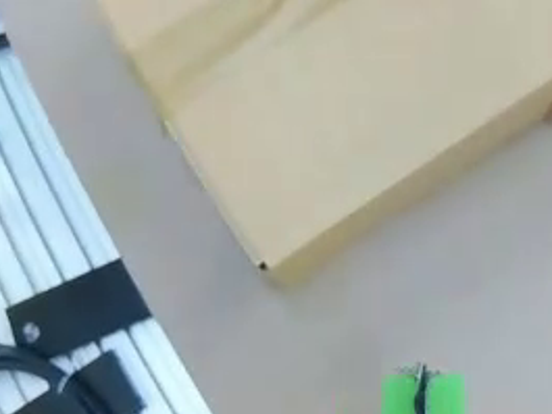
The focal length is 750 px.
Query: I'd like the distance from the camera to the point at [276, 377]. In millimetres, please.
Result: 481
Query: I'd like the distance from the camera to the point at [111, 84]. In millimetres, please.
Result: 537
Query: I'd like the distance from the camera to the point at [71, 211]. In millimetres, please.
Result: 685
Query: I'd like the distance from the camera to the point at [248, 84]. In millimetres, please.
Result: 406
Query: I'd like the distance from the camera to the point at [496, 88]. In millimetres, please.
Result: 385
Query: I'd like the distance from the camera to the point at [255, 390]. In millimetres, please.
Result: 482
